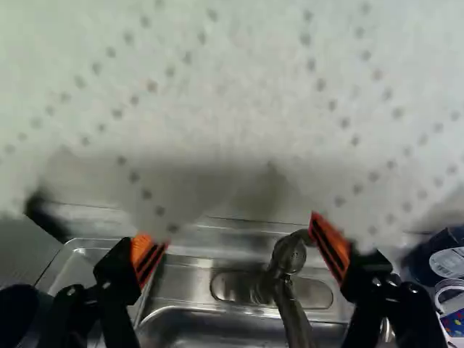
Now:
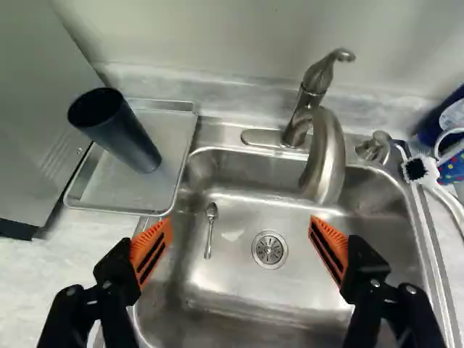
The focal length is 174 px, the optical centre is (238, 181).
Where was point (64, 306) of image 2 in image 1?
on the gripper
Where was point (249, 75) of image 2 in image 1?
[218, 217]
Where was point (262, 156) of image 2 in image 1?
[236, 315]
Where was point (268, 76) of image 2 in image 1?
[239, 218]
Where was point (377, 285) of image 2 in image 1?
on the gripper
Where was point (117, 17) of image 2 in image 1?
[69, 173]
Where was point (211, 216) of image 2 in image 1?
out of view
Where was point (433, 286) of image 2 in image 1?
out of view
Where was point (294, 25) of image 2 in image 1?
[260, 186]
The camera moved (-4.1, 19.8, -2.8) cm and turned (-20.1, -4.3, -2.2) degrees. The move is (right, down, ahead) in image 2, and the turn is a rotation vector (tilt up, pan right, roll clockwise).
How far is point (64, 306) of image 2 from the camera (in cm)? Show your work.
In image 1: it moves with the camera, so can't triangulate
Depth by eye: about 9.1 cm
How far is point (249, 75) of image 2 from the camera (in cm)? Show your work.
In image 1: (218, 217)
Lens distortion: small
Without the rotation = (218, 217) rotated by (20.1, 4.3, 2.2) degrees = (231, 155)
Disparity in y = 155 - 75 = 80 px
Pixels from centre = 155 - 181 = -26 px
Depth = (focal length * move down - pixels from centre * move ahead) / disparity = (174 * 19.8 - (-26) * (-2.8)) / 80 = (3445.2 - 72.8) / 80 = 3372.4 / 80 = 42.2 cm
